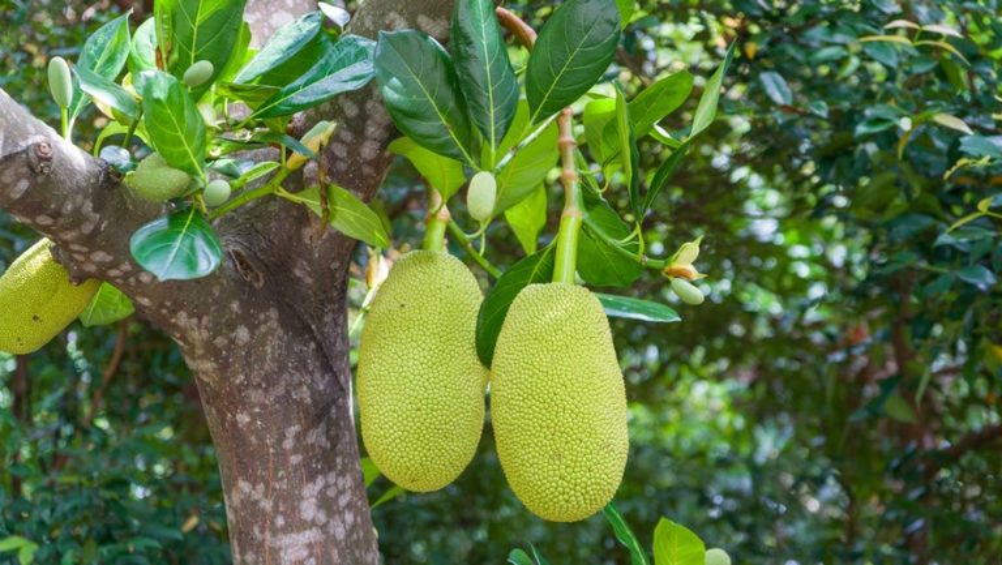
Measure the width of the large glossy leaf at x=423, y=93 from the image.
0.08m
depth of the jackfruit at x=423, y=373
1.99m
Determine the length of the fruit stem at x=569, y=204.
0.20m
